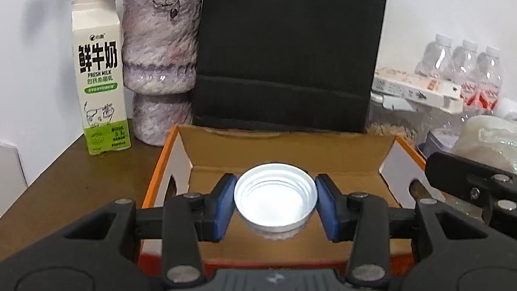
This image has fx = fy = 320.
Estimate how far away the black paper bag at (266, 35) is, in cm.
44.2
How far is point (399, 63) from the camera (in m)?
0.549
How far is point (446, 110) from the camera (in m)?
0.418
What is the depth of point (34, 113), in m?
0.599
